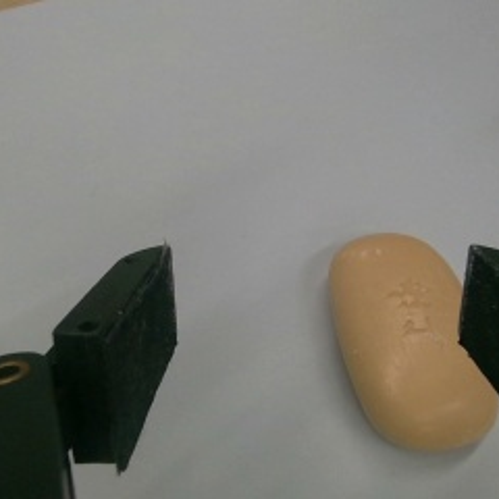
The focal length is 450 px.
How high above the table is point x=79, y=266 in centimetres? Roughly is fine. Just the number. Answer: 0
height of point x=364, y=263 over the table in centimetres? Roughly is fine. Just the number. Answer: 2
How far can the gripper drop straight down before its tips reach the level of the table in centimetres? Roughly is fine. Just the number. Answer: 8
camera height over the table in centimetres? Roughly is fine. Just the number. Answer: 17
